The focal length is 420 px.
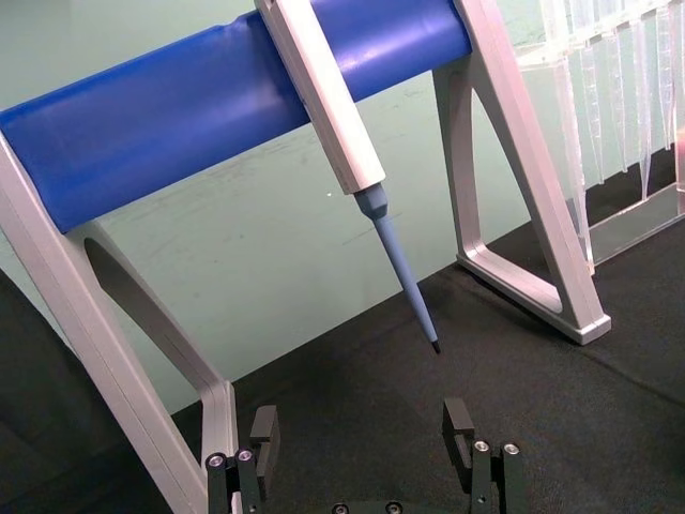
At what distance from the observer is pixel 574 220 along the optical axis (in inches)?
15.40

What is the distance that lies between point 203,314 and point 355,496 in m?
0.49

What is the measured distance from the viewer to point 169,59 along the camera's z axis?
0.23 meters

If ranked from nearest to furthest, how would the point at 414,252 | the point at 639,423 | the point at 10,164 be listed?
the point at 10,164, the point at 639,423, the point at 414,252

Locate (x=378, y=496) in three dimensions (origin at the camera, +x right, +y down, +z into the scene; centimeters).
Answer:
(2.1, 14.9, 25.5)

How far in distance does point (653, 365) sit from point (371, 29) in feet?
0.89

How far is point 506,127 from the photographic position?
0.860ft

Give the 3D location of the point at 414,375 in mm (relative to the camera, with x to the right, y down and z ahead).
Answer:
(55, 98, 331)

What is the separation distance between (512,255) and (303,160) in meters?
0.37

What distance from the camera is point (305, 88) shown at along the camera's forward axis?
21.5 cm

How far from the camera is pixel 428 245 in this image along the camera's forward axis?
0.79m

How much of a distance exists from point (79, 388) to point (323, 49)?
588 millimetres

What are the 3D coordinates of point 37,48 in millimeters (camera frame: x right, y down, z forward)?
(-376, -248, 514)

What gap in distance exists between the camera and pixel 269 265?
70.0cm

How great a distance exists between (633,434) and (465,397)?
9.8 centimetres

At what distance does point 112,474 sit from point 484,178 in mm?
722

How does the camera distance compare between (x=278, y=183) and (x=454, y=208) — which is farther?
(x=278, y=183)

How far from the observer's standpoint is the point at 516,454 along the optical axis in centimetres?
14.3

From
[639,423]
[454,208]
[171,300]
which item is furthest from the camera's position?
[171,300]

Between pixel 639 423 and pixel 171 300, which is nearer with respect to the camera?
pixel 639 423

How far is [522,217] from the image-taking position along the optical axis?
2.792 ft

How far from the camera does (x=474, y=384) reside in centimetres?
30.1

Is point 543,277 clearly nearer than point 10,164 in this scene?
No
